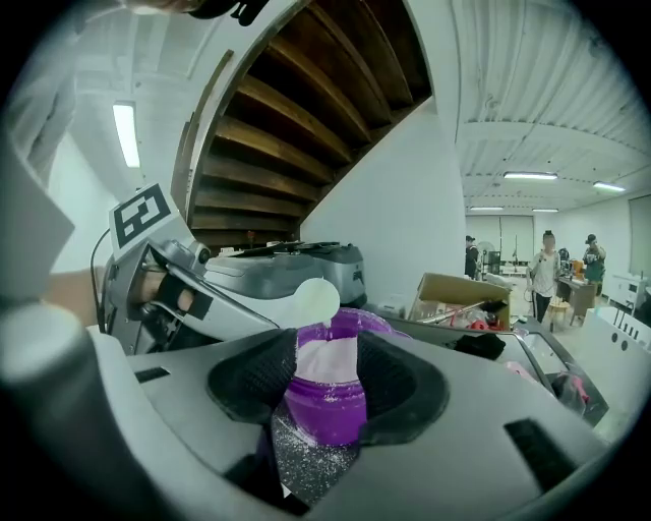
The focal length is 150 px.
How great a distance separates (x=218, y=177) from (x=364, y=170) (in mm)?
1268

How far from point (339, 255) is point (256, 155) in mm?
948

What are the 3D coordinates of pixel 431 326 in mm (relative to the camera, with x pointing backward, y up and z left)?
(-430, -233, -350)

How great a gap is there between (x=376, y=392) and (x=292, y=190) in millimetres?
1541

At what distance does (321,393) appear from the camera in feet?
0.353

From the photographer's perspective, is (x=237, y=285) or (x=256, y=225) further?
(x=256, y=225)

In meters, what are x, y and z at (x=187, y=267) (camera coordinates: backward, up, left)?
(-0.118, -0.010, 0.133)

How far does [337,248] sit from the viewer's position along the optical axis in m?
1.140

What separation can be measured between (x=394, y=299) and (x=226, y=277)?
3.624 feet

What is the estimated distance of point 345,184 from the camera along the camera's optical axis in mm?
1518

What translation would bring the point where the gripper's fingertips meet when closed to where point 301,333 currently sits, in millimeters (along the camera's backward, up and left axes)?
(-145, -82, 37)

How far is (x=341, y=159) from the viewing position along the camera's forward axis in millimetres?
1340

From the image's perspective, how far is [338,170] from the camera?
1516mm

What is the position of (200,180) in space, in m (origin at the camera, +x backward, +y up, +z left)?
(-0.821, 0.519, 0.862)

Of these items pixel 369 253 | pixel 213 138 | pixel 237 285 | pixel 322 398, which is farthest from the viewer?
pixel 369 253

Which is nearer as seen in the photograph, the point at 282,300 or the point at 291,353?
the point at 291,353

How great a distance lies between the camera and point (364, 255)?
150.0 centimetres

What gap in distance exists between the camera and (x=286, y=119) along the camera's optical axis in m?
0.775

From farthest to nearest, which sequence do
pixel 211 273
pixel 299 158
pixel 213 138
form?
pixel 299 158, pixel 213 138, pixel 211 273

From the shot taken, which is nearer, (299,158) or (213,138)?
(213,138)

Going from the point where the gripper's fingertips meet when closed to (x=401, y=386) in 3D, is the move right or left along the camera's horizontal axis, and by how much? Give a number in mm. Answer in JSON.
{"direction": "right", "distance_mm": 41}

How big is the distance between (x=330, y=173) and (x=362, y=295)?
4.102 feet

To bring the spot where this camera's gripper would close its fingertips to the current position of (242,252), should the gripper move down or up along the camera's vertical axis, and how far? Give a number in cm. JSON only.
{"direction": "up", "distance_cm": 6.7}

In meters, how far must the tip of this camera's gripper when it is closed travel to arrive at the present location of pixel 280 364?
0.038

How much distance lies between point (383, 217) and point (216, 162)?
141.1 centimetres

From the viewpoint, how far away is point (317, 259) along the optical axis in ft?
3.627

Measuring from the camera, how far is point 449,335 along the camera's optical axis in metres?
0.367
